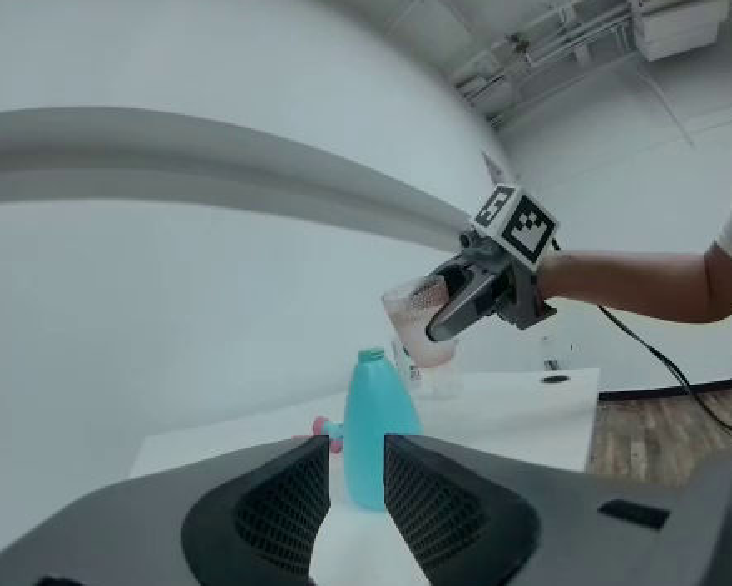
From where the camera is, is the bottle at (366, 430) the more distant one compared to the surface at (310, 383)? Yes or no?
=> no
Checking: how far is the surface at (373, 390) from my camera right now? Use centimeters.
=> 20.1 cm
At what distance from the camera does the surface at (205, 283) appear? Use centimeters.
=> 56.9 cm
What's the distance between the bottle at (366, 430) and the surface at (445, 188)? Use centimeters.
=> 120.2 cm
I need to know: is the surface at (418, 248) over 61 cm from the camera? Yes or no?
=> yes
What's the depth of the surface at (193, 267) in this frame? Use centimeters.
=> 56.0 cm
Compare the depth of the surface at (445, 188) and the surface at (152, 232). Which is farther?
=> the surface at (445, 188)
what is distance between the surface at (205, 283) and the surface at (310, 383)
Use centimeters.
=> 39.2 cm
